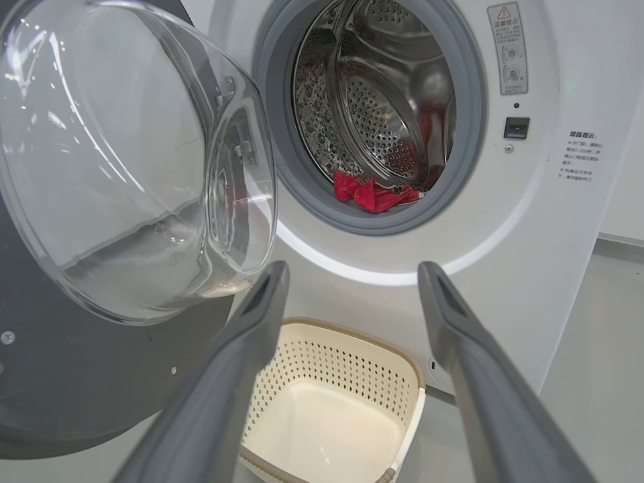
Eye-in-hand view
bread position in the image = No bread in this image
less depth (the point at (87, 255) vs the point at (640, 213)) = The point at (87, 255)
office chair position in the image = Not in frame
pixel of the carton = Not in this picture
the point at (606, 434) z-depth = 46.2 centimetres
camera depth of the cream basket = 53.5 centimetres
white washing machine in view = True
